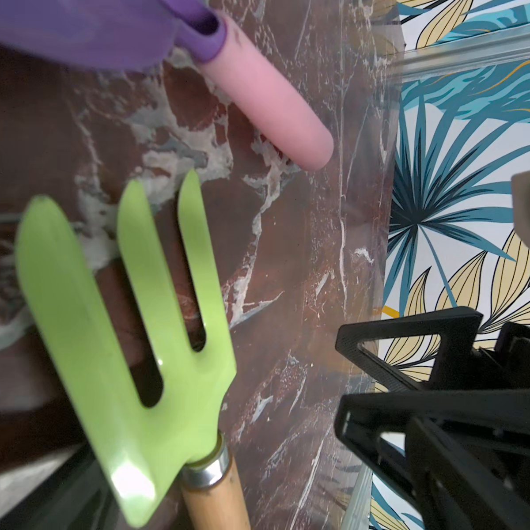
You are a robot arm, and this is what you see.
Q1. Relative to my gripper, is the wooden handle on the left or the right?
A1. Left.

